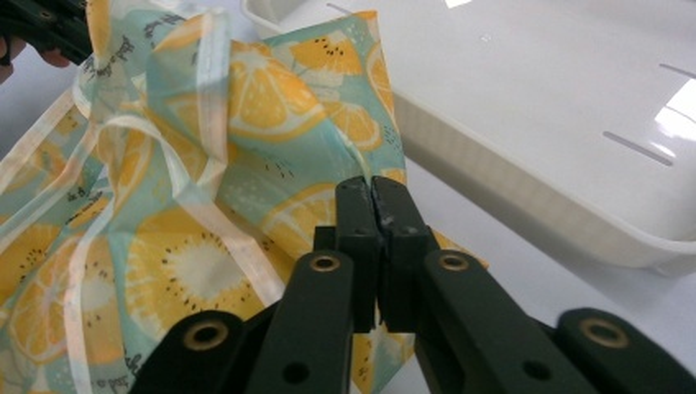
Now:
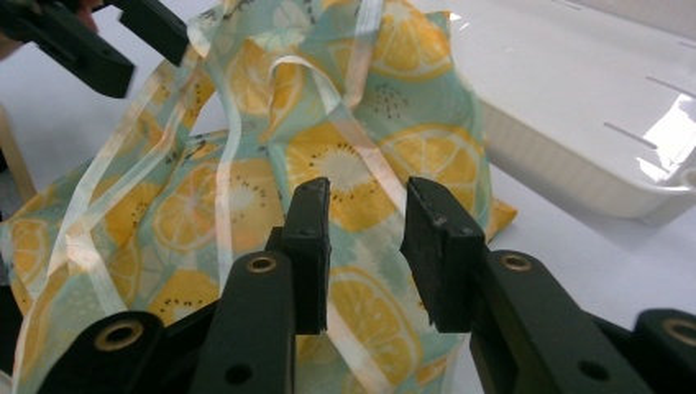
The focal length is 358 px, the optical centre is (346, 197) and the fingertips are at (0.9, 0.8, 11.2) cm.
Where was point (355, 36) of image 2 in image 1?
[198, 89]
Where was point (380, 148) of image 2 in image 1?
[259, 235]
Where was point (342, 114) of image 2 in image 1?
[194, 196]
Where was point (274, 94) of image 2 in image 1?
[122, 164]
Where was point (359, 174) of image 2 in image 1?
[228, 275]
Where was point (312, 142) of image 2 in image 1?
[166, 231]
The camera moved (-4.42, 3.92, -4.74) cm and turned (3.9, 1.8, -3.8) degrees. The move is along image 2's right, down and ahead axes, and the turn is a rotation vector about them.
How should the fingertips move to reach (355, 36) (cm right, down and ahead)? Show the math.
In image 1: (198, 89)
Lens distortion: small
Corrected for the turn = (198, 89) rotated by (-3.9, -1.8, 3.8) degrees = (194, 104)
Parallax in x = 194 - 355 = -161 px
Pixels from centre = 194 - 346 = -152 px
Depth = (focal length * move right - pixels from centre * move ahead) / parallax = (358 * (-4.42) - (-152) * (-4.74)) / (-161) = (-1582.36 - 720.48) / (-161) = -2302.84 / (-161) = 14.3 cm
Right of the camera = (x - centre x) * depth / focal length = (355 - 346) * 14.3 / 358 = 0.4 cm
Down from the camera = (y - centre y) * depth / focal length = (36 - 197) * 14.3 / 358 = -6.4 cm
Offset = (right, down, depth) - fingertips = (0.4, -6.4, 14.3) - (0.9, 0.8, 11.2) = (-0.5, -7.2, 3.1) cm
Would the fingertips close on that exact spot? no
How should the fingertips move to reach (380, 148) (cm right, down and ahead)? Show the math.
In image 1: (259, 235)
Lens distortion: small
Corrected for the turn = (259, 235) rotated by (-3.9, -1.8, 3.8) degrees = (243, 254)
Parallax in x = 243 - 380 = -137 px
Pixels from centre = 243 - 346 = -103 px
Depth = (focal length * move right - pixels from centre * move ahead) / parallax = (358 * (-4.42) - (-103) * (-4.74)) / (-137) = (-1582.36 - 488.22) / (-137) = -2070.58 / (-137) = 15.1 cm
Right of the camera = (x - centre x) * depth / focal length = (380 - 346) * 15.1 / 358 = 1.4 cm
Down from the camera = (y - centre y) * depth / focal length = (148 - 197) * 15.1 / 358 = -2.1 cm
Offset = (right, down, depth) - fingertips = (1.4, -2.1, 15.1) - (0.9, 0.8, 11.2) = (0.5, -2.9, 3.9) cm
Would the fingertips close on that exact spot? no
